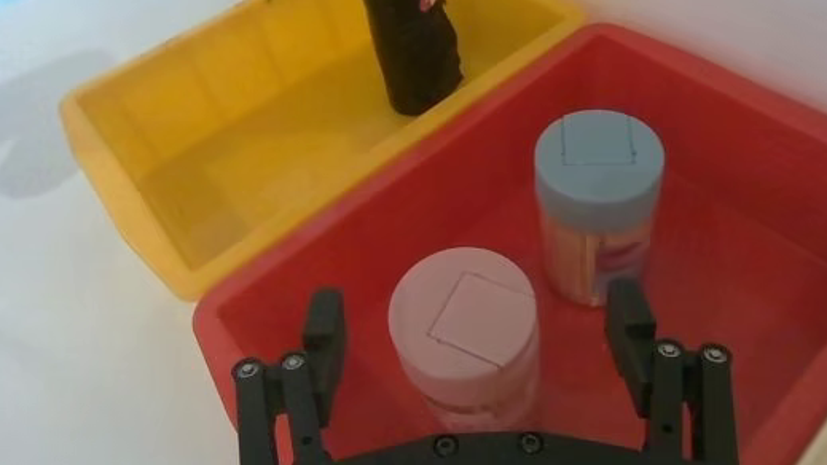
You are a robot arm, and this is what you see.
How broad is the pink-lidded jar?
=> 4.7cm
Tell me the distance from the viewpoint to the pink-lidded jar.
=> 20.3cm
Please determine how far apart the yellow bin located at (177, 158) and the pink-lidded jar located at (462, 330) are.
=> 26.8cm
